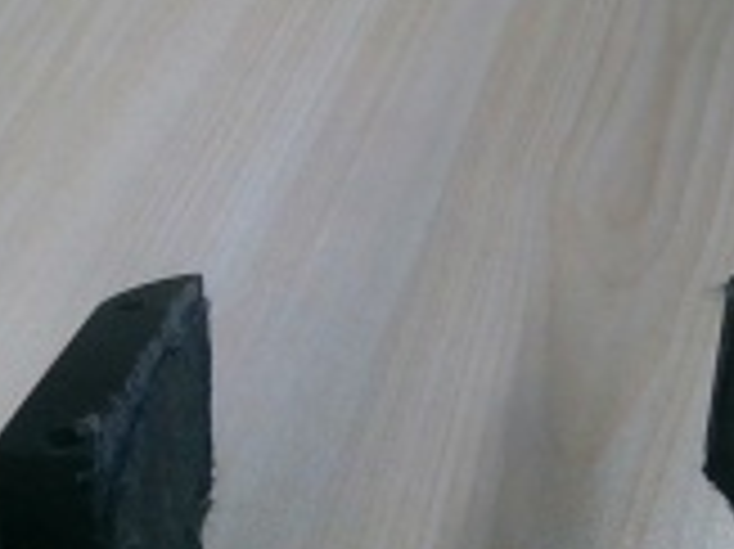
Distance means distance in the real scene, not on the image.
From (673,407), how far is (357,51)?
0.342 feet

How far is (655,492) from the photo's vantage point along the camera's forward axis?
0.156 m

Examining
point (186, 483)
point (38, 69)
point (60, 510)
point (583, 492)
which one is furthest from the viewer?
point (38, 69)

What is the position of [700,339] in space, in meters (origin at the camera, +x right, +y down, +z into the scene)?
(0.059, 0.012, 0.173)

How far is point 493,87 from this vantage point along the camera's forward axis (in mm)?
210

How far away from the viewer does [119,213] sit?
0.631 ft

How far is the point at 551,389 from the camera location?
0.551 feet

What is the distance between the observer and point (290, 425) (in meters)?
0.165

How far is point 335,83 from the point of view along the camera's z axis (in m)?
0.211

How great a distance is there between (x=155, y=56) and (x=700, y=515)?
14.7 centimetres

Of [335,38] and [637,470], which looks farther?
[335,38]

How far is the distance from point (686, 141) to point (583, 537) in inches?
3.54

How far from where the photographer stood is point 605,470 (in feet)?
0.522

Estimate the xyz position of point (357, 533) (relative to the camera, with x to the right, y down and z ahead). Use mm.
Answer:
(-1, 41, 154)

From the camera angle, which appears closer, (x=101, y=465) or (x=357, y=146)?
(x=101, y=465)

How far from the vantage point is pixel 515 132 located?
7.97 inches

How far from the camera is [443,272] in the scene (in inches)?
7.20

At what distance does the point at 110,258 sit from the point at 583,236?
9.0 cm

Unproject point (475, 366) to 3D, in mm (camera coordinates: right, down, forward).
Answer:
(19, 16, 171)

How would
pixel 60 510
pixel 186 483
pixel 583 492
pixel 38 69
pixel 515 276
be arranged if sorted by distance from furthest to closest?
1. pixel 38 69
2. pixel 515 276
3. pixel 583 492
4. pixel 186 483
5. pixel 60 510

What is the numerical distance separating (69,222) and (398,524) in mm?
88

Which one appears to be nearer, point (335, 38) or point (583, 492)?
point (583, 492)

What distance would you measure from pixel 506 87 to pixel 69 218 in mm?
95
